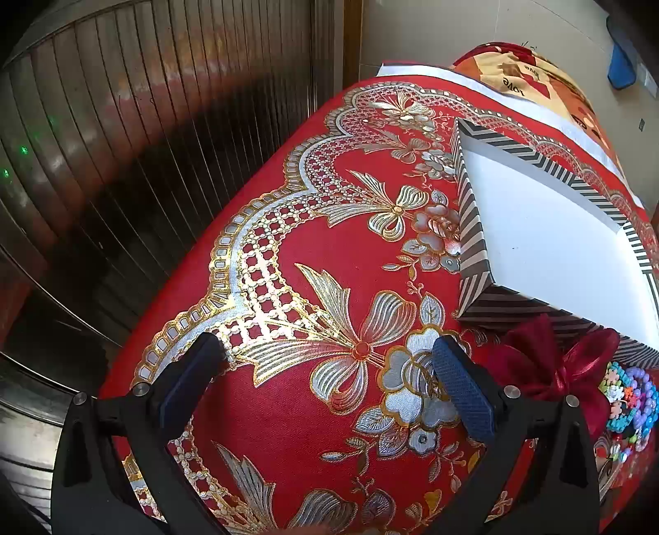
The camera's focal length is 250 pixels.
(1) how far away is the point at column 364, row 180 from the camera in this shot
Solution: The distance between the lens and the point at column 364, row 180 is 7.5 in.
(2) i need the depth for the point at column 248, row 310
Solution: Looking through the camera, the point at column 248, row 310 is about 5.0 in away.
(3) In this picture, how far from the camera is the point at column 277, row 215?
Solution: The image puts the point at column 277, row 215 at a depth of 6.6 in.
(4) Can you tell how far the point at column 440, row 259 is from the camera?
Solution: In camera coordinates, the point at column 440, row 259 has a depth of 5.8 in.
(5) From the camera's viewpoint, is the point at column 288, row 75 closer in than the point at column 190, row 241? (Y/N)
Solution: N
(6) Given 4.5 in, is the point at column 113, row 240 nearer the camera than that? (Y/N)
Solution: N
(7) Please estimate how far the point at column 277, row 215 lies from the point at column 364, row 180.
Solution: Going straight from the point at column 277, row 215 to the point at column 364, row 180 covers 3.0 in.
